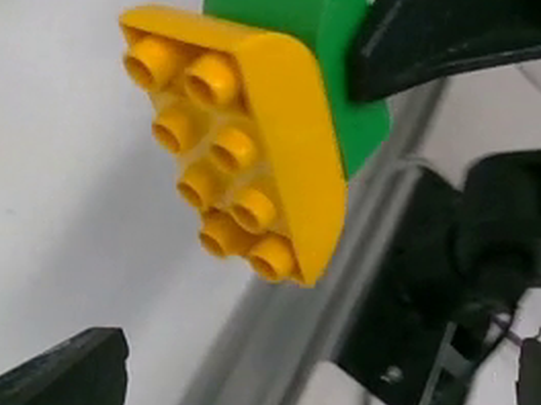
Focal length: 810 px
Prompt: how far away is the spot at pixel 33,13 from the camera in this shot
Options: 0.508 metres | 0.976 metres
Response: 0.508 metres

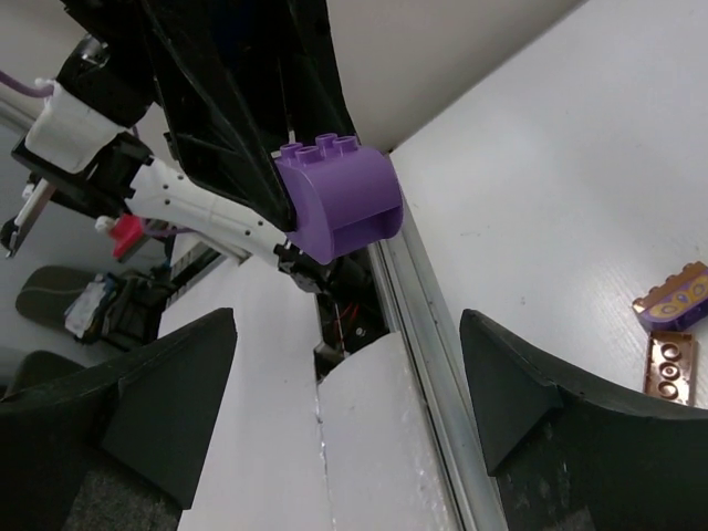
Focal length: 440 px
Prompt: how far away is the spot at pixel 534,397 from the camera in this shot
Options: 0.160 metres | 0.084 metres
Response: 0.084 metres

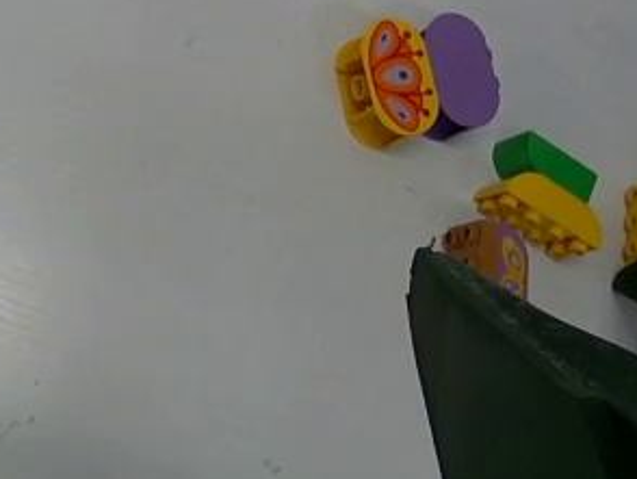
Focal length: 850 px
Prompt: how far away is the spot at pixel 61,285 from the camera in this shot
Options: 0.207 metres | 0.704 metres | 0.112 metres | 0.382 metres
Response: 0.382 metres

